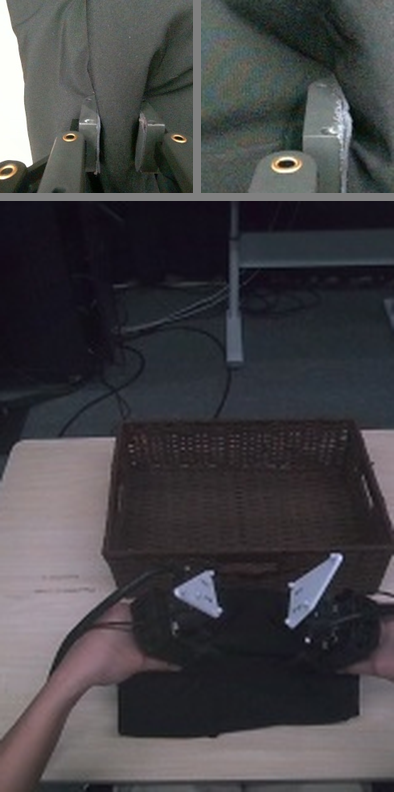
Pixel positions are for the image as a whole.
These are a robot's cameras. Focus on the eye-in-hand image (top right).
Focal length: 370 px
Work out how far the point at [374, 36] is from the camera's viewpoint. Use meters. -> around 0.083 meters
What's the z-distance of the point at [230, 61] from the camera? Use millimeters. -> around 140 millimeters
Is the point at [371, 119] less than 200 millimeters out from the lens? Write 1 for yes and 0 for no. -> 1
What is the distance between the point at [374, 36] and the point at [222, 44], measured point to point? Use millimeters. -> around 72 millimeters
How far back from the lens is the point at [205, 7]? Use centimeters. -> around 13.9 centimeters
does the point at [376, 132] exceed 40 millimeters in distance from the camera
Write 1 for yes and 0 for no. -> 1
